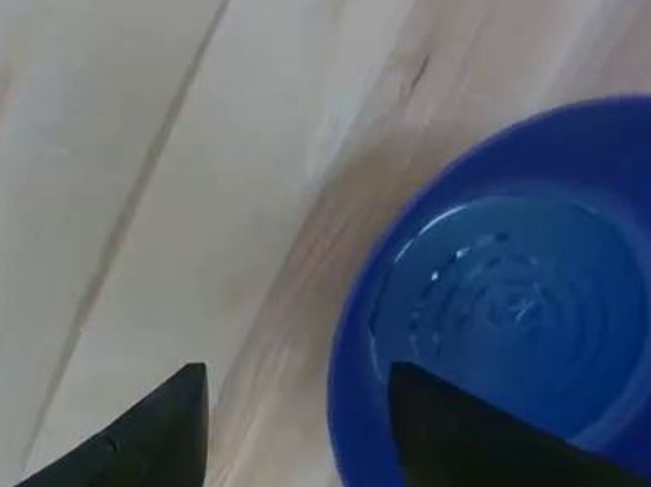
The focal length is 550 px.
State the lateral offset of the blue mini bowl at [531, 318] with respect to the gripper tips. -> right by 2.7 in
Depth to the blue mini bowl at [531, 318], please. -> 6.0 in
